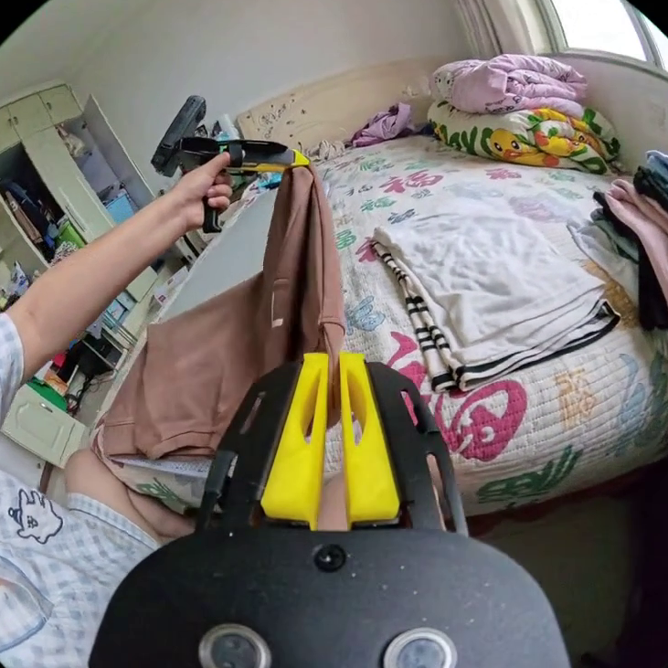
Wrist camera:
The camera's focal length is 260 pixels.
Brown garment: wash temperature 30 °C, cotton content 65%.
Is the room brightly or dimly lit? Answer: Brightly lit, with daylight
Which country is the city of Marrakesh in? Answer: Morocco
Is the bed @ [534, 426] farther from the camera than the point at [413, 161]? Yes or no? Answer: no
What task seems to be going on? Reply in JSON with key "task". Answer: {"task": "folding clothes"}
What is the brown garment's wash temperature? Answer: 30 °C
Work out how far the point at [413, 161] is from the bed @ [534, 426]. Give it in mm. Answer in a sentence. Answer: distance from the point at [413, 161] to the bed @ [534, 426] is roughly 1338 mm
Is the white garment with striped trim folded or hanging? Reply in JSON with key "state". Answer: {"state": "folded"}
